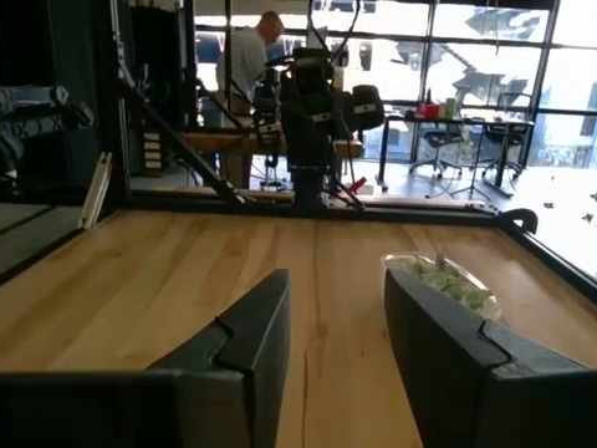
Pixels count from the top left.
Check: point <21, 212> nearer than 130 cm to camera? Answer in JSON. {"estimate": true}
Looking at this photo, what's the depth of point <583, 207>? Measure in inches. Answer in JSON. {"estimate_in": 142.4}
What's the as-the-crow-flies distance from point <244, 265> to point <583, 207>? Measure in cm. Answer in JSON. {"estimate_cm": 407.5}
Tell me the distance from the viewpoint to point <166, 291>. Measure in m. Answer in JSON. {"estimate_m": 0.483}
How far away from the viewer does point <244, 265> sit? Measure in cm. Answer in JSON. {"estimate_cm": 56.4}
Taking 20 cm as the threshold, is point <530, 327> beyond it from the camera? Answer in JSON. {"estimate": true}
